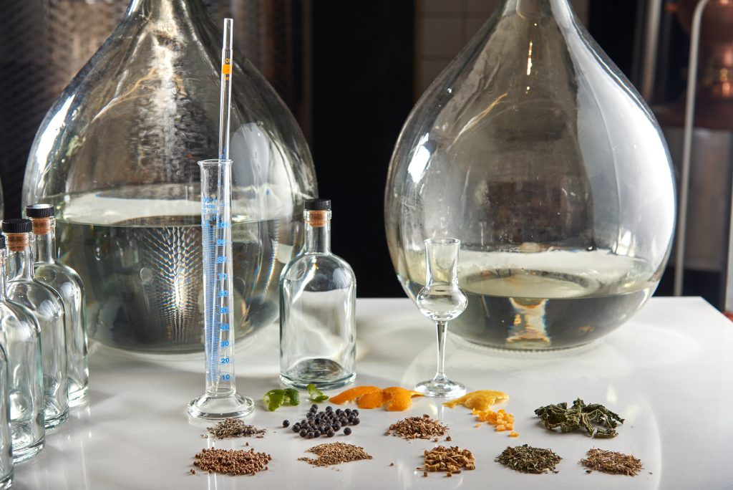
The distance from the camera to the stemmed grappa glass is one hundred thirty-three centimetres.
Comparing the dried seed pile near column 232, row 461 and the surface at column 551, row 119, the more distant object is the surface at column 551, row 119.
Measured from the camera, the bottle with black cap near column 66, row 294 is one hundred thirty centimetres away.
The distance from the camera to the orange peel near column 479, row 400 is one hundred thirty-three centimetres.
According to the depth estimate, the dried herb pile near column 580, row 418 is one hundred twenty-eight centimetres from the camera.
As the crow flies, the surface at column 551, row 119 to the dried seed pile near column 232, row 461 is fifty-one centimetres.
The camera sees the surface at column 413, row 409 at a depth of one hundred thirty-three centimetres.
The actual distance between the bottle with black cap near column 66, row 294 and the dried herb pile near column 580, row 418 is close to fifty-two centimetres.
